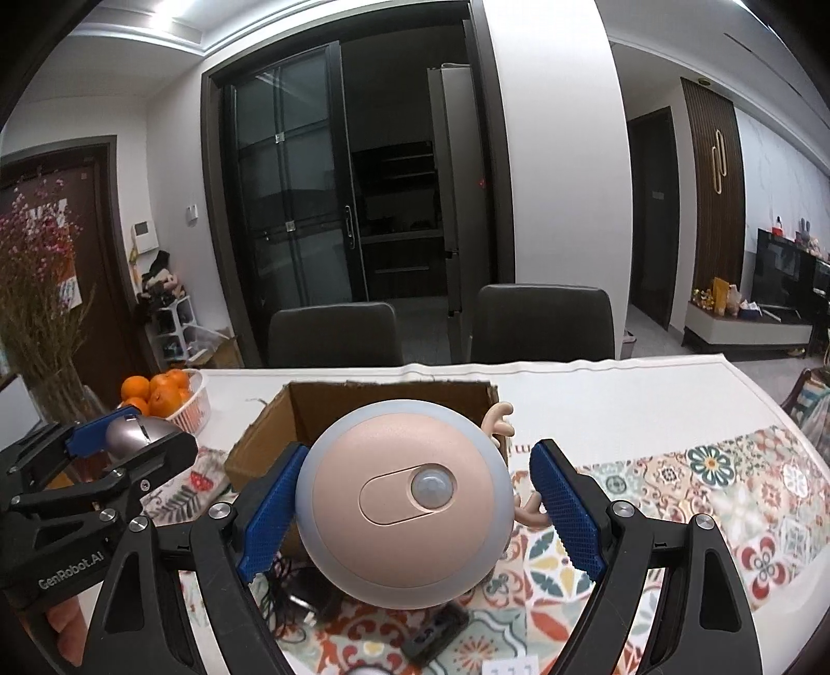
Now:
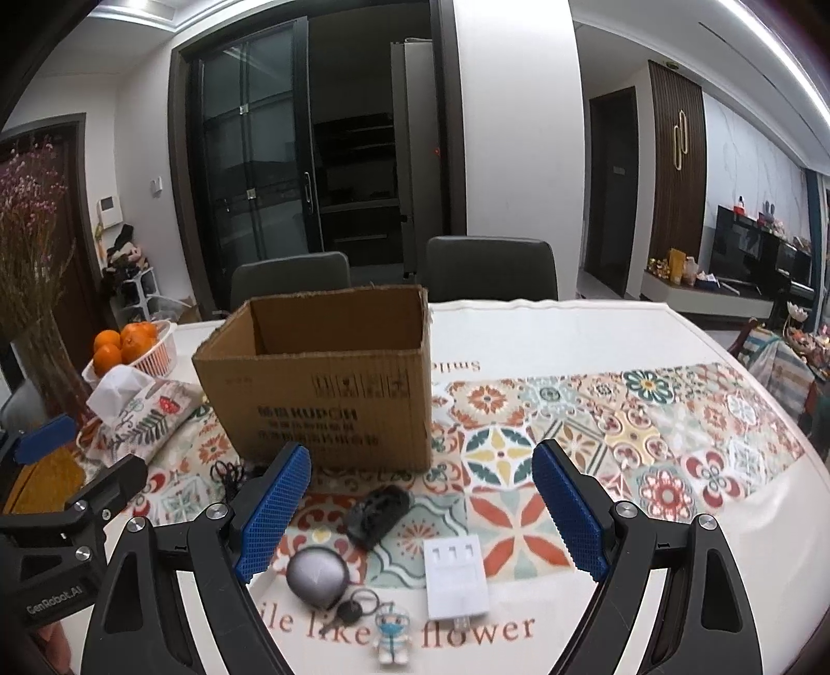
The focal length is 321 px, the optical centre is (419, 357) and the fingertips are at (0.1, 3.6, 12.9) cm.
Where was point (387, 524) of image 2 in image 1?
[443, 640]
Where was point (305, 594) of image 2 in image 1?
out of view
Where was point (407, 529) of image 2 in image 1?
[465, 646]
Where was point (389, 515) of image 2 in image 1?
[446, 631]
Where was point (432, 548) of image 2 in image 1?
[490, 668]
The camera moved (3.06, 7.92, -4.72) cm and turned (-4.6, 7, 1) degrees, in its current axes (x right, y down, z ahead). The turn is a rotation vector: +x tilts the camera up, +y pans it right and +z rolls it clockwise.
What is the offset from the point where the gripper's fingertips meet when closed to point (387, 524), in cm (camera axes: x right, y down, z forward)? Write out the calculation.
Same point in image 1: (443, 640)
Lens distortion: too large to triangulate
Depth ≈ 25.8 cm
Right of the camera ≈ -2.9 cm
Down from the camera ≈ 14.9 cm
From the fingertips = (right, down, depth) - fingertips = (-2.9, 14.9, 25.8) - (0.1, 3.6, 12.9) = (-3.0, 11.3, 12.9) cm
Between the fingers? no
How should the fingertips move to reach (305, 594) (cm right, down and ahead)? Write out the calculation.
Same point in image 1: out of view, so can't triangulate
Depth ≈ 18.7 cm
Right of the camera ≈ -8.9 cm
Down from the camera ≈ 18.4 cm
From the fingertips = (right, down, depth) - fingertips = (-8.9, 18.4, 18.7) - (0.1, 3.6, 12.9) = (-9.0, 14.8, 5.8) cm
Between the fingers? no
